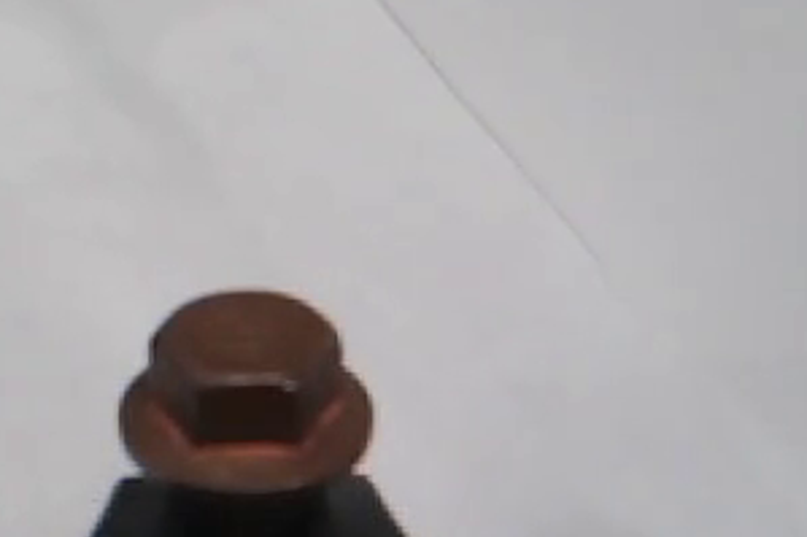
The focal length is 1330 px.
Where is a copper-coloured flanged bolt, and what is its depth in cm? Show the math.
Position in the image: (249, 403)
Edges: (128, 392), (363, 392)
Size in the image = 363 − 128 = 235 px
True size ≈ 1.9 cm
Depth = focal length × true size ÷ size in the image = 1330 × 1.9 ÷ 235 = 10.8 cm
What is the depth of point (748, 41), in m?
0.731
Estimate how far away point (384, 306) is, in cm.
66.7
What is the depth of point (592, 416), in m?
0.703
